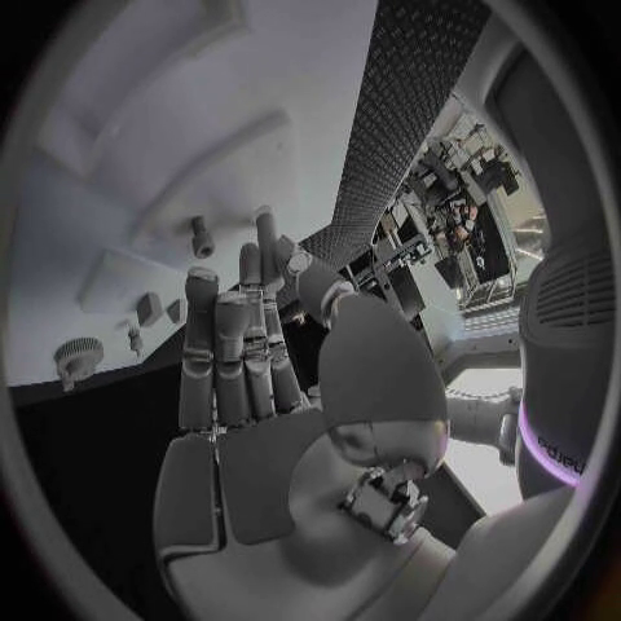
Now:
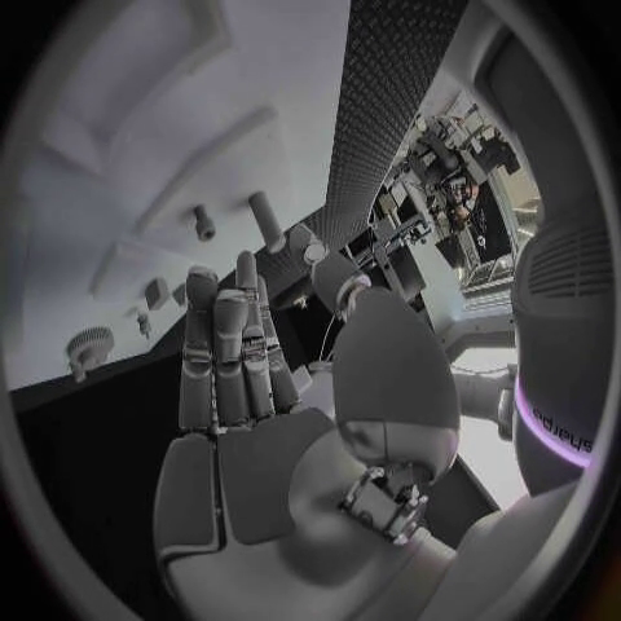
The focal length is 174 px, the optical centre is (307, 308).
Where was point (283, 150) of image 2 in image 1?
[293, 163]
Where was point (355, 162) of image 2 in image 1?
[364, 181]
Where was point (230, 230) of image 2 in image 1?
[230, 247]
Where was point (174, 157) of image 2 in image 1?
[169, 159]
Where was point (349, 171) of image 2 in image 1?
[358, 190]
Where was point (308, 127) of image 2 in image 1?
[321, 139]
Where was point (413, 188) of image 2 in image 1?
[414, 208]
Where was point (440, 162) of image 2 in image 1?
[440, 183]
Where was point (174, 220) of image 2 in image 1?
[168, 232]
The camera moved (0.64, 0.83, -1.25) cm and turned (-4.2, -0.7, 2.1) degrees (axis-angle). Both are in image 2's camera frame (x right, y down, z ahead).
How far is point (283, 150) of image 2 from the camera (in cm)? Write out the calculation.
In image 1: (293, 163)
Lens distortion: too large to triangulate
Estimated depth ≈ 11.1 cm
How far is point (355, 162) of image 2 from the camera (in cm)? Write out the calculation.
In image 1: (364, 181)
Lens distortion: too large to triangulate
Estimated depth ≈ 18.3 cm
